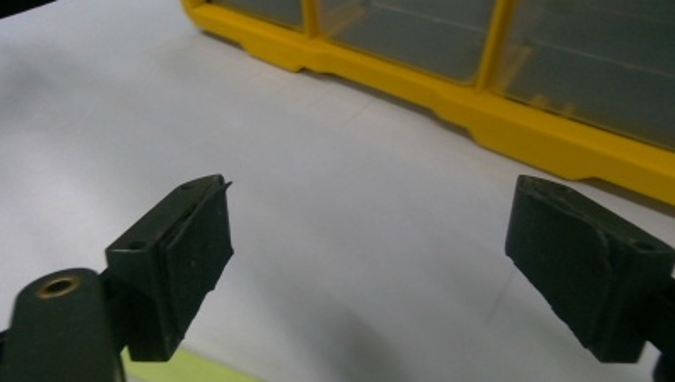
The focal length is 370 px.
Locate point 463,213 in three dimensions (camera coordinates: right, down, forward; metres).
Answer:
(0.061, 0.011, 0.177)

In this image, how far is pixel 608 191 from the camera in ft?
0.586

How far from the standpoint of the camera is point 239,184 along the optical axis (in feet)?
0.650

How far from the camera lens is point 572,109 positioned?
0.571 ft

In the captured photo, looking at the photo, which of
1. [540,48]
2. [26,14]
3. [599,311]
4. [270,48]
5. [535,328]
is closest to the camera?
[599,311]

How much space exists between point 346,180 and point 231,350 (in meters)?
0.097

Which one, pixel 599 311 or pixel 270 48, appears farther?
pixel 270 48

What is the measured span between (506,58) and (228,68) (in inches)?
7.71

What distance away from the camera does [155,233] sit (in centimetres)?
6.9

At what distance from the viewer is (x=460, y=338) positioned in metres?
0.139

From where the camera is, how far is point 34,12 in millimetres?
367

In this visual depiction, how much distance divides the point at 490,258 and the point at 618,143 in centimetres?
7.9

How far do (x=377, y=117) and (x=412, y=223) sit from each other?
0.267ft

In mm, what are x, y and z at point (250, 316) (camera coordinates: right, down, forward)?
(-35, 51, 149)

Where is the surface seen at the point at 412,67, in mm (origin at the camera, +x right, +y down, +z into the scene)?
(44, -73, 215)

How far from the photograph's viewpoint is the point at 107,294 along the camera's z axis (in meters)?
0.065

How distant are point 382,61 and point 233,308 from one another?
0.533ft

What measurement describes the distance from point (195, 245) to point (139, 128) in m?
0.192

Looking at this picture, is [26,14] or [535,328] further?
[26,14]

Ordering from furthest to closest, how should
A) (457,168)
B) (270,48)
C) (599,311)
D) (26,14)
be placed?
(26,14) → (270,48) → (457,168) → (599,311)

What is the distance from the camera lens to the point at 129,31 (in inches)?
12.98

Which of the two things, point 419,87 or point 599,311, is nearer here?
point 599,311

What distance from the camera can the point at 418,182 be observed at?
7.54 inches
